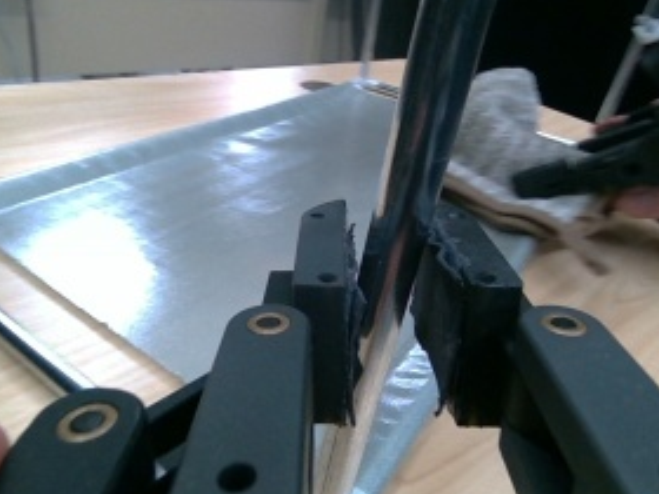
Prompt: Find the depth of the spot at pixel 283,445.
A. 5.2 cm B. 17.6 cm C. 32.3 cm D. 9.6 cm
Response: A

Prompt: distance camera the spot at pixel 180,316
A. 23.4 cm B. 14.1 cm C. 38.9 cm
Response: A

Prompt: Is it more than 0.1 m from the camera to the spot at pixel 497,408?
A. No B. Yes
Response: A

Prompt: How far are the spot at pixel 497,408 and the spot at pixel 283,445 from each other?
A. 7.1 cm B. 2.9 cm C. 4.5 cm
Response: C

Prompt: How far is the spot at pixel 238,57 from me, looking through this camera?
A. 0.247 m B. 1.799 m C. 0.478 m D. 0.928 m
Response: B

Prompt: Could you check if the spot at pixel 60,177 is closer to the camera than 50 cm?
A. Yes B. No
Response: A

